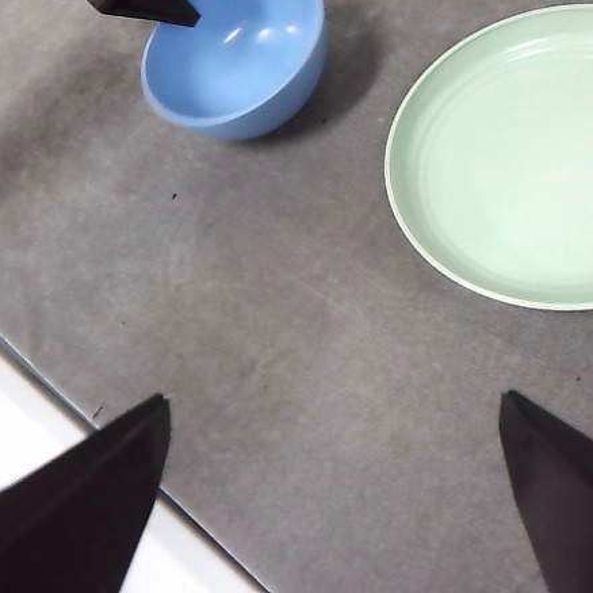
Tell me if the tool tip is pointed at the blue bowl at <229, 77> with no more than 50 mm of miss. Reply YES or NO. NO.
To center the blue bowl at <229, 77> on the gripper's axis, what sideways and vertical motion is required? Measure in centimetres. Shift 8.0 cm left and 3.7 cm up.
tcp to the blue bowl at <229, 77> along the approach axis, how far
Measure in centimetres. 38.3 cm in the pointing direction.
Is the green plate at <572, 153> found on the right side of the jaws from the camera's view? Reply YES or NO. YES.
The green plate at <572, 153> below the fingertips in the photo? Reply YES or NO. NO.
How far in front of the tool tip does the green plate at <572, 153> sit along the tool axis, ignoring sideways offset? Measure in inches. 10.2 in or so.
